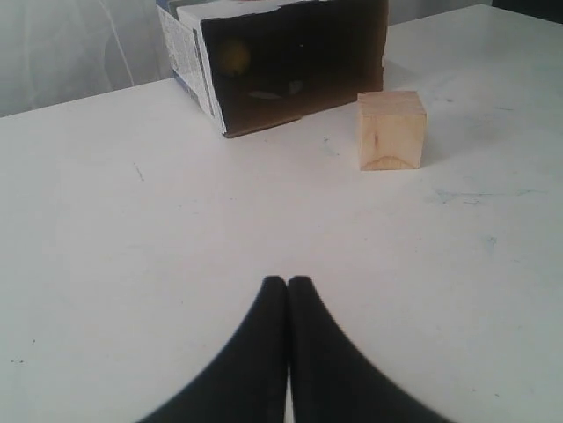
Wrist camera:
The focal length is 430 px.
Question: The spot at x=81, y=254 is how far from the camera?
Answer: 14.5 inches.

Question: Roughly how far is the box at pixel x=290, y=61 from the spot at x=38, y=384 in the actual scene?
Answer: 16.1 inches.

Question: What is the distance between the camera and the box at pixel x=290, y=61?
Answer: 20.6 inches.

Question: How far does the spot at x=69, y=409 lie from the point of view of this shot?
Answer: 10.0 inches.

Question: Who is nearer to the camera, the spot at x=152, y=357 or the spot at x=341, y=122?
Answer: The spot at x=152, y=357.

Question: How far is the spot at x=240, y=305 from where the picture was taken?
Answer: 12.3 inches.

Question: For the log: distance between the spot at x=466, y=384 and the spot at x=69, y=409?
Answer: 9.1 inches.

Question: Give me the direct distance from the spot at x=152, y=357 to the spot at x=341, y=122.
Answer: 14.4 inches.

